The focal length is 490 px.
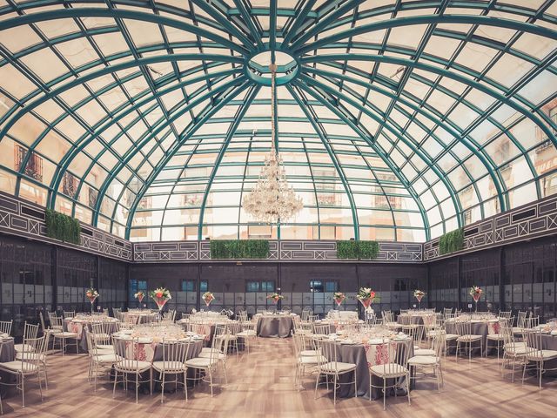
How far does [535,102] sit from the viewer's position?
41.6 feet

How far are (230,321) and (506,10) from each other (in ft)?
33.5

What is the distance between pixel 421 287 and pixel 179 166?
1244 centimetres

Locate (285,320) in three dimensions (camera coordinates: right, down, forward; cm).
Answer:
(23, 386, 1702)

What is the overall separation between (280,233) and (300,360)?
1359 centimetres

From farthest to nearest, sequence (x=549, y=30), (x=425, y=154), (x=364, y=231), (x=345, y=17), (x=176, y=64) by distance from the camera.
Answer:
(x=364, y=231) > (x=425, y=154) > (x=176, y=64) > (x=345, y=17) > (x=549, y=30)

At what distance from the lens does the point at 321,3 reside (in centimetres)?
1191

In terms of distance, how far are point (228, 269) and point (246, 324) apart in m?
7.41

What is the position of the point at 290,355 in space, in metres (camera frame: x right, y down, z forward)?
(0.30, 3.80, 12.70)

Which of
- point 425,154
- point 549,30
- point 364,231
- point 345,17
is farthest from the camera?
point 364,231

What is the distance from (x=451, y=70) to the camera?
42.8 feet

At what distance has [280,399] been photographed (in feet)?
26.3

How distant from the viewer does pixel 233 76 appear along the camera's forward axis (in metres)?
16.1

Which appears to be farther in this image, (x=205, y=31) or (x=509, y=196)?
(x=509, y=196)

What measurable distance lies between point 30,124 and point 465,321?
12.9 meters

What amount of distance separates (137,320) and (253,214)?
25.9 feet

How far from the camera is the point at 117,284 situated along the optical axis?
21.8m

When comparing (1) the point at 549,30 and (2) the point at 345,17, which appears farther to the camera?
(2) the point at 345,17

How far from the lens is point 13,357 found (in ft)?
27.4

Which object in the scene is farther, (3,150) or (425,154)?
(425,154)

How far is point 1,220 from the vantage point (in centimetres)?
1222

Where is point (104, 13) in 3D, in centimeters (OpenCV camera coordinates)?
(-358, -403, 1011)

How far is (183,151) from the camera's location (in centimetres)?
2077
